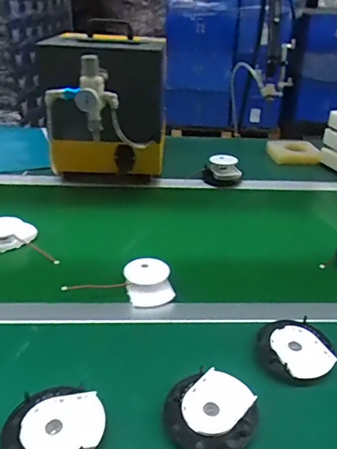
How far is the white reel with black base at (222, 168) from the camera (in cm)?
101.0
